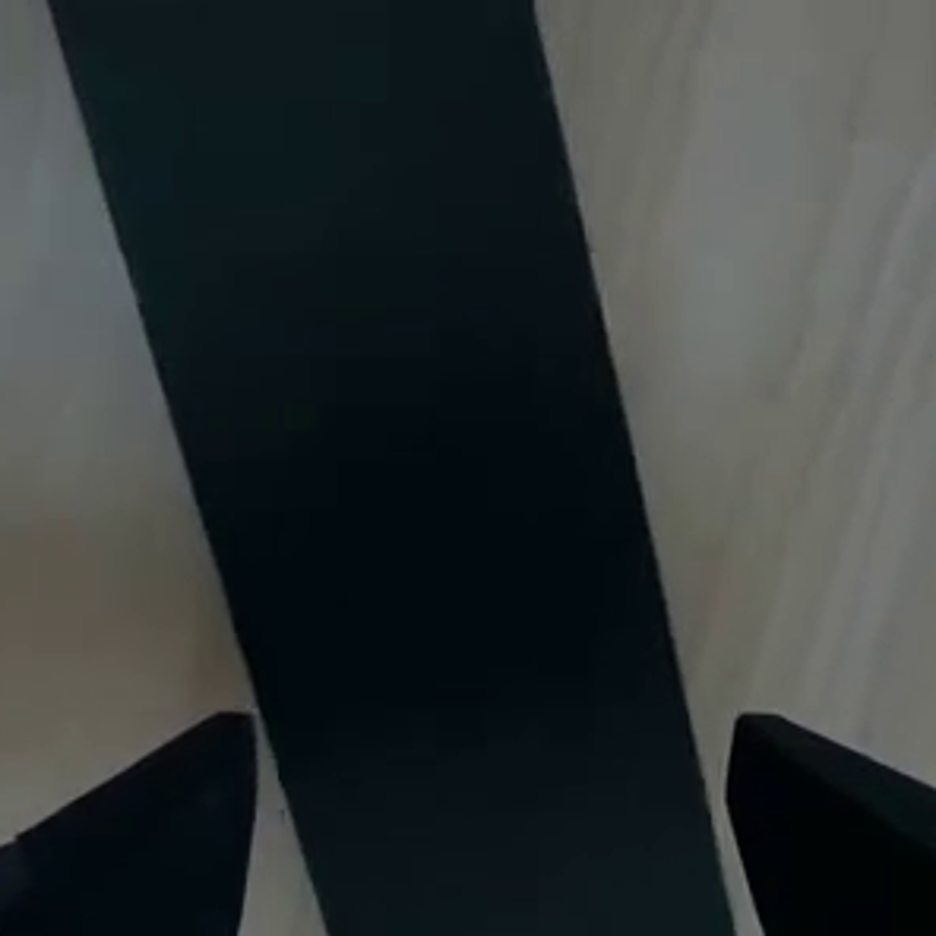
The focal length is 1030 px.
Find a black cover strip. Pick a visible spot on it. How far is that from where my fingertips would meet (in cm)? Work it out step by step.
Where the fingertips would meet: pixel (489, 748), depth ≈ 10.9 cm
Black cover strip: pixel (327, 131), depth ≈ 11.8 cm
Ahead = object depth - fingertip depth = 11.8 - 10.9 = 0.9 cm
Right of the fingertips ≈ -1.8 cm
Down from the fingertips ≈ -6.9 cm
Straight-line distance = sqrt(ahead^2 + right^2 + down^2) = sqrt(0.9^2 + (-1.8)^2 + (-6.9)^2) = 7.2 cm
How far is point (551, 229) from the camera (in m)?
0.122
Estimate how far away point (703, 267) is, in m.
0.130
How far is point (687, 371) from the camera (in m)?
0.132
